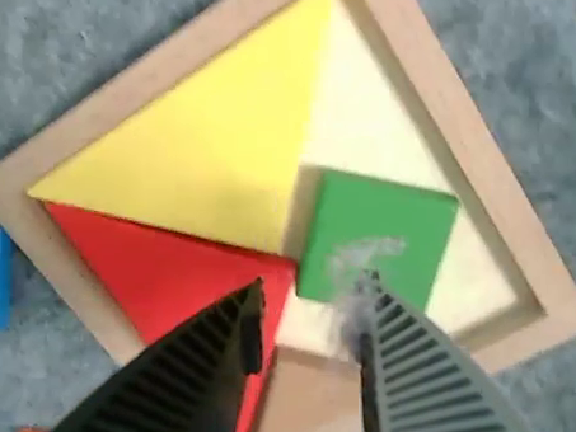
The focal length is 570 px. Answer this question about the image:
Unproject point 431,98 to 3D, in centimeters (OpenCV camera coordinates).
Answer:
(3.4, -2.8, 13.8)

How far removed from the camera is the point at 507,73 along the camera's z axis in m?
0.141

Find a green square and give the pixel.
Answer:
(379, 238)

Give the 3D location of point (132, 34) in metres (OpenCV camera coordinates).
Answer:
(-0.039, -0.046, 0.144)

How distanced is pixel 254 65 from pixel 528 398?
12.5 centimetres

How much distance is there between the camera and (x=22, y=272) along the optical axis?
0.171 meters

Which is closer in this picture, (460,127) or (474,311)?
(460,127)

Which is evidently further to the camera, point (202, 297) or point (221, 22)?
point (202, 297)

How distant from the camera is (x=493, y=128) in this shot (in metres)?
0.146

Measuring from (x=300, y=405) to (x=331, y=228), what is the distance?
58mm

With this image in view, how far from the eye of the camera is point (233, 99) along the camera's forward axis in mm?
139

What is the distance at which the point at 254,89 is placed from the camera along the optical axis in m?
0.138

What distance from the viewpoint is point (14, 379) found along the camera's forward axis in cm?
18.5

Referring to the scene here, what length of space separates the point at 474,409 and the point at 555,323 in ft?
0.276

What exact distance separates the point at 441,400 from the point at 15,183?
0.120m

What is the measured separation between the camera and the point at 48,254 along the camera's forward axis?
0.157 m

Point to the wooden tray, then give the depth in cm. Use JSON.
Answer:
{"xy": [471, 150], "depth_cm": 14.1}

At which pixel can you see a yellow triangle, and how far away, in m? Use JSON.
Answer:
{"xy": [215, 150], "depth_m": 0.143}

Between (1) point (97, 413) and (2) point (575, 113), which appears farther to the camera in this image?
(2) point (575, 113)

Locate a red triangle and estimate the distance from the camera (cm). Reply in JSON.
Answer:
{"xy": [157, 270], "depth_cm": 15.6}

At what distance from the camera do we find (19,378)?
0.606 ft
